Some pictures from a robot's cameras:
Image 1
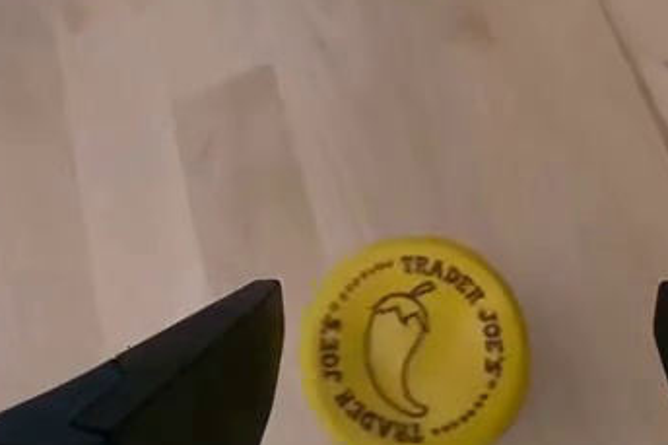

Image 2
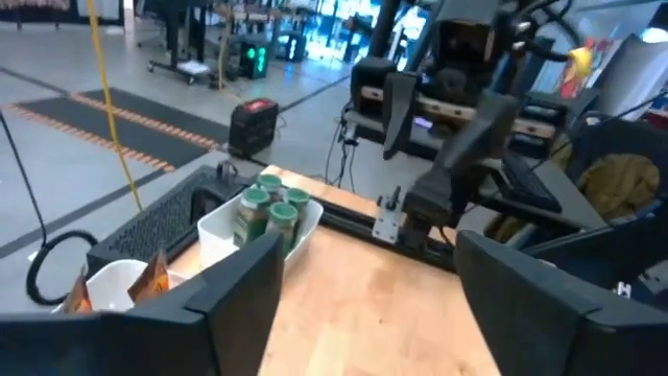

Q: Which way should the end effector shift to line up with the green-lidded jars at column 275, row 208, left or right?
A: Left
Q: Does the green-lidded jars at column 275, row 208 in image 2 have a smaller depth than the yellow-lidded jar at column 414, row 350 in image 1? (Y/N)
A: N
